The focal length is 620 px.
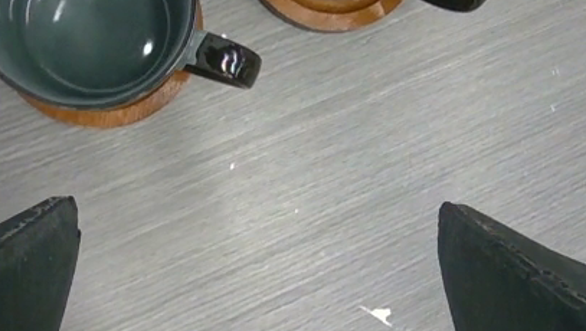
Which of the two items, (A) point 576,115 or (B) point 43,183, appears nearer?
(B) point 43,183

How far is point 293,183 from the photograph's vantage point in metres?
0.361

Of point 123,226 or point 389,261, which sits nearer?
point 123,226

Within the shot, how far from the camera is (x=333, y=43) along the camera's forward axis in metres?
0.359

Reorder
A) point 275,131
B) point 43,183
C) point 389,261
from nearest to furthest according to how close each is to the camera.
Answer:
point 43,183 < point 275,131 < point 389,261

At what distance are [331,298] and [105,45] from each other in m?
0.193

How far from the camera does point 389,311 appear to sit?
381 millimetres

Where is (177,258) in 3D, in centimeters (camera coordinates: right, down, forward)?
(-6.5, 5.2, 34.9)

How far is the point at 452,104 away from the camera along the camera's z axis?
0.379 metres

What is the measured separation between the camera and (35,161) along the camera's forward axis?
0.327m

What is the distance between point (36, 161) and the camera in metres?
0.327

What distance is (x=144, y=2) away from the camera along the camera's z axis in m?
0.316

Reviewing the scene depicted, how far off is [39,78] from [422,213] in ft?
0.753

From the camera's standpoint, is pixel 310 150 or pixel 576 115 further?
pixel 576 115

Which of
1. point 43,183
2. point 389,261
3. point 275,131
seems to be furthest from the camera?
point 389,261

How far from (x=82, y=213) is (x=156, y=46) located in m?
0.099

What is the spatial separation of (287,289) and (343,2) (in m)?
0.168

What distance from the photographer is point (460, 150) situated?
0.383 m

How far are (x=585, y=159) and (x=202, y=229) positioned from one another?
0.806ft

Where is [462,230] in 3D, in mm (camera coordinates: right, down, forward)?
(35, 14, 133)

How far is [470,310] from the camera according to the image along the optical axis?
128 mm

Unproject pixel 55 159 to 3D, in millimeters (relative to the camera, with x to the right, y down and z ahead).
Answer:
(-128, -4, 329)

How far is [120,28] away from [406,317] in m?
0.237
